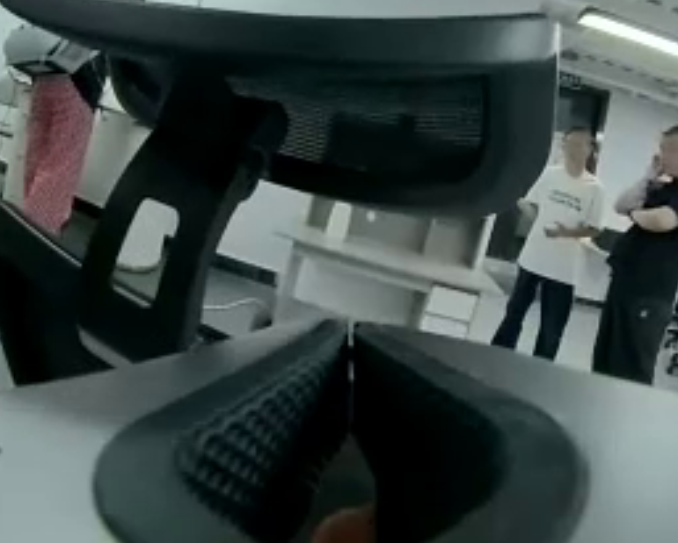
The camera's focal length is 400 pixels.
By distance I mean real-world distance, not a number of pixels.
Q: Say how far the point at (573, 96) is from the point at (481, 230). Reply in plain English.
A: It's about 3.11 meters.
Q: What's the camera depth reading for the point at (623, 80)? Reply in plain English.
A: 3.47 meters, roughly.
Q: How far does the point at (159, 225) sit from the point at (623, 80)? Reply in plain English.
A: Approximately 4.69 meters.
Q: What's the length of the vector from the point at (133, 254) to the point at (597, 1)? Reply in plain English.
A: Around 3.64 meters.
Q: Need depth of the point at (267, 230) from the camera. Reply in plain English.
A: It's about 2.20 meters away.
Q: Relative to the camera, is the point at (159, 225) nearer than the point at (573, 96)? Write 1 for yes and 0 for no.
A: 1
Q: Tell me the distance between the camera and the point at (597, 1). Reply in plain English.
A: That's 2.26 meters.
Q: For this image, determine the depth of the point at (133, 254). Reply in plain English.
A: Looks like 1.92 meters.
